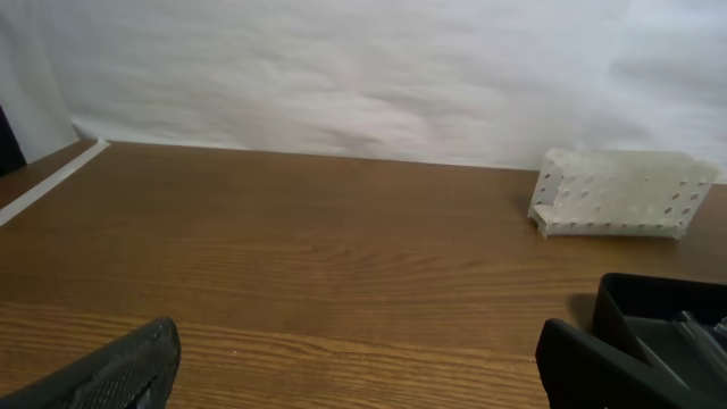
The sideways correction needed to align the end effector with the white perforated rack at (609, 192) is 27.2 centimetres right.
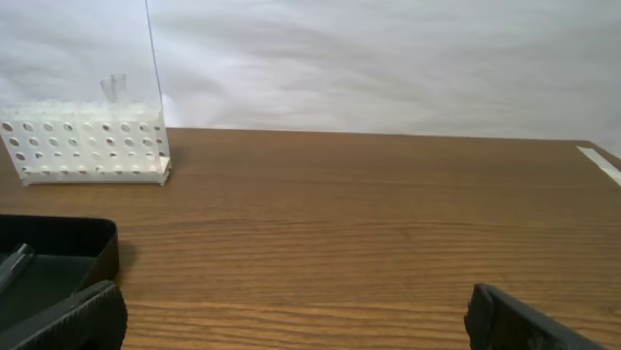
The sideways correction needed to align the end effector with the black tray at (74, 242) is 21.3 centimetres left.
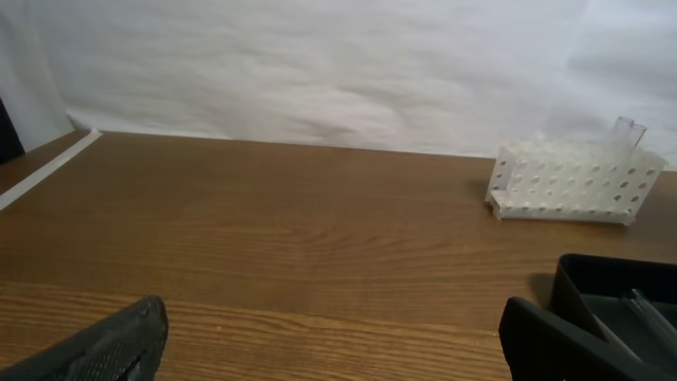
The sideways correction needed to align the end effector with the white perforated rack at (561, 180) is 26.6 centimetres right.
